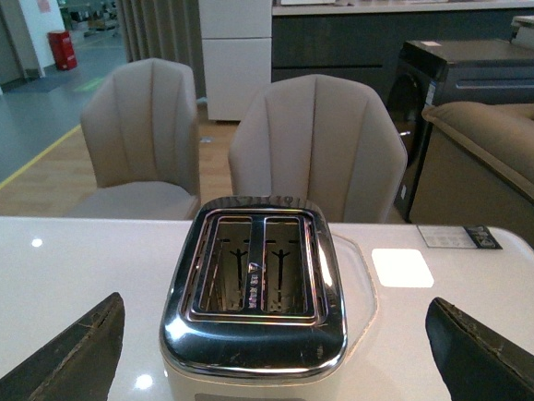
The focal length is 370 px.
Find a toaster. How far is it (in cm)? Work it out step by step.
Location: (254, 325)
Edge pixels: (161, 319), (345, 319)
Size in pixels = 345 - 161 = 184 px
Physical size ≈ 14.9 cm
Distance = focal length * physical size / size in pixels = 370 * 14.9 / 184 = 30.0 cm
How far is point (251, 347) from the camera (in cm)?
27.0
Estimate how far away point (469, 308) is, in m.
0.560
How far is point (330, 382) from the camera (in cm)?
26.8
